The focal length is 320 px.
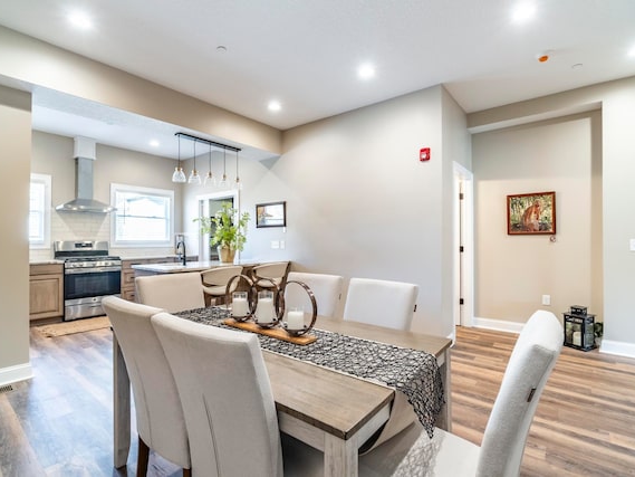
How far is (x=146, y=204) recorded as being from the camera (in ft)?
21.0

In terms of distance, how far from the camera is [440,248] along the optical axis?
3.31 m

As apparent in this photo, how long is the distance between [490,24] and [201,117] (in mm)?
2990

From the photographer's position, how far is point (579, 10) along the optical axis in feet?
7.41

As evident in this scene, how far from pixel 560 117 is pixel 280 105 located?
130 inches

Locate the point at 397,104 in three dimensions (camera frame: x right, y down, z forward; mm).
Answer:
(914, -1520, 3653)

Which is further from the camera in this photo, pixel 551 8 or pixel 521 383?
pixel 551 8

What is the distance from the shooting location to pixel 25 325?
9.29 ft

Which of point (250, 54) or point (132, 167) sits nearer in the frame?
point (250, 54)

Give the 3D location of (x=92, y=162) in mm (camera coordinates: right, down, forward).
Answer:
(-3761, -1266, 5473)

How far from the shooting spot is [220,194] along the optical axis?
19.9 ft

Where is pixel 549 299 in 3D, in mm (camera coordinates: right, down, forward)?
(2767, 732, 3798)

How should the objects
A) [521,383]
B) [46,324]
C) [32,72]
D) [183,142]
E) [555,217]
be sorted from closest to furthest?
[521,383] < [32,72] < [555,217] < [46,324] < [183,142]

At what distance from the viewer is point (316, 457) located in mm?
1134

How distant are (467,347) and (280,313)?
2.66m

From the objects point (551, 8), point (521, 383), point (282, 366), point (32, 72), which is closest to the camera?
point (521, 383)

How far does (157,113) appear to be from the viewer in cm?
339

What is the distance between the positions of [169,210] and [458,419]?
20.9 feet

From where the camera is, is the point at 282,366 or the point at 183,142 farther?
the point at 183,142

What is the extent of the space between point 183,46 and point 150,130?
4.29 ft

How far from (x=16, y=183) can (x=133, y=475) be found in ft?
8.40

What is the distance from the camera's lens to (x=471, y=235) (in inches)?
169

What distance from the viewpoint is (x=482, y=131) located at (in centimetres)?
425
